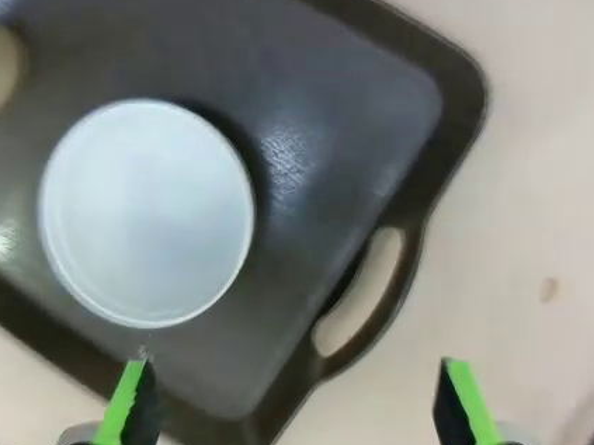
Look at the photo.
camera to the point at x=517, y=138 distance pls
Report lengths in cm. 27.6 centimeters
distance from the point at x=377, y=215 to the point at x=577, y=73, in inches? 6.0 inches
